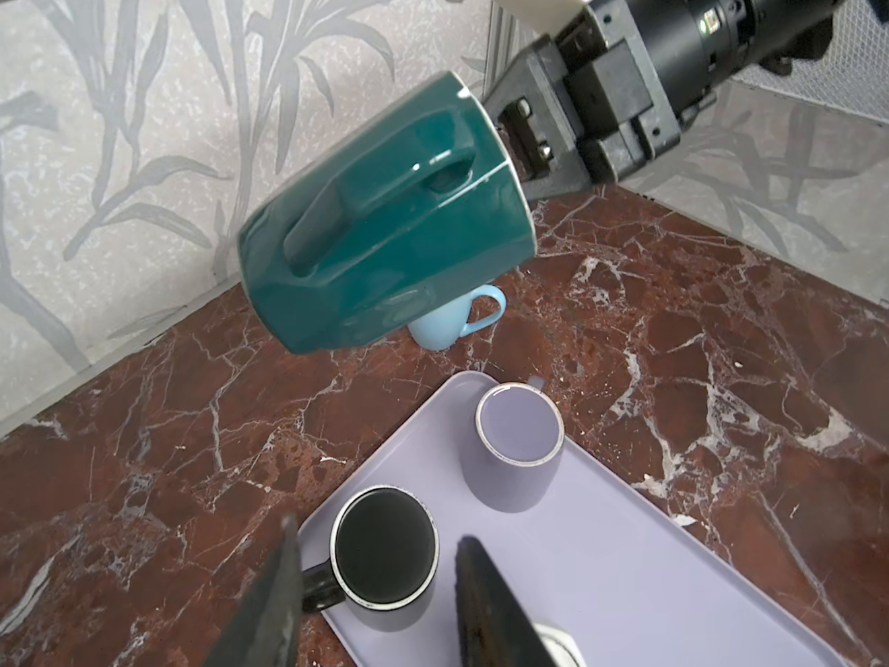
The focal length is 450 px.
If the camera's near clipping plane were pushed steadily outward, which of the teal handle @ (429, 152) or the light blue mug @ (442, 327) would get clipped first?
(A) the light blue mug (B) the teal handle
B
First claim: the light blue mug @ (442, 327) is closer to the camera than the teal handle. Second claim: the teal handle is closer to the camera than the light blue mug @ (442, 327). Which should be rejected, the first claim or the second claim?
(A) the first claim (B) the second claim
A
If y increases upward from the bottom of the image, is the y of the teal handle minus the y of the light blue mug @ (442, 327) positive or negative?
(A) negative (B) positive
B
